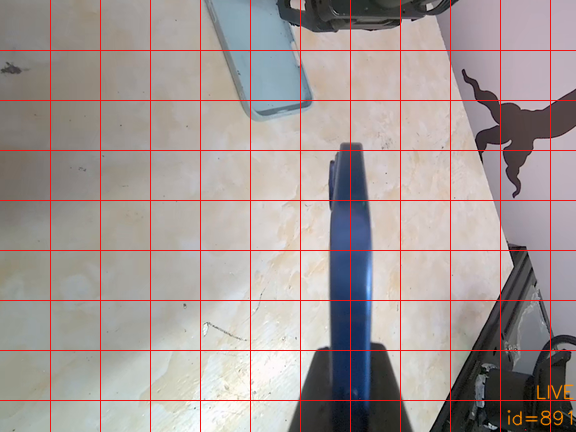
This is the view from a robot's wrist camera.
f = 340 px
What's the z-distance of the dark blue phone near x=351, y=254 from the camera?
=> 2.4 inches
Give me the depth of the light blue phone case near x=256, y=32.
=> 11.7 inches
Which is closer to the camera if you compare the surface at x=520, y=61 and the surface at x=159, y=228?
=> the surface at x=159, y=228
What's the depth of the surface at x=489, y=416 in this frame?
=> 16.1 inches
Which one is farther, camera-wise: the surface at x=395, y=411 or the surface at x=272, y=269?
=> the surface at x=272, y=269
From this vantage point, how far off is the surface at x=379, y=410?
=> 2.7 inches
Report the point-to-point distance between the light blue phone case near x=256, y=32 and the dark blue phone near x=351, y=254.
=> 11.4 inches
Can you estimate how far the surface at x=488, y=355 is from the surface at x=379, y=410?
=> 19.3 inches
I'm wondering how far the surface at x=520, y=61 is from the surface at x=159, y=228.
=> 24.0 inches
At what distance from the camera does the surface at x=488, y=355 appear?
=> 17.8 inches
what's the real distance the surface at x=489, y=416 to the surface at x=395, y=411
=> 18.1 inches
